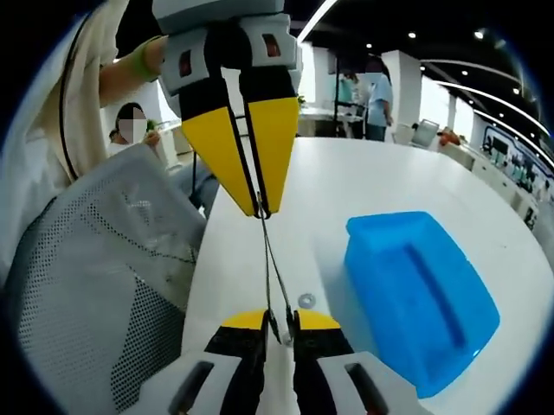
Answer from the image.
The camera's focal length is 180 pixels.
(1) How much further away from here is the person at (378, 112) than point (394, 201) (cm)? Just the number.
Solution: 121.6
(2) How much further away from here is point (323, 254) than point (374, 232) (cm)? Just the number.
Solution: 2.8
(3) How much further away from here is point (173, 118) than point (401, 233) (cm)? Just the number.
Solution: 319.8
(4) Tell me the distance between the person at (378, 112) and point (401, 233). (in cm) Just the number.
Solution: 200.3
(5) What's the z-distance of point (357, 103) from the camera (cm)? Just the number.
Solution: 133.0
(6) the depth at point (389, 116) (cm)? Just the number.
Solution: 149.1
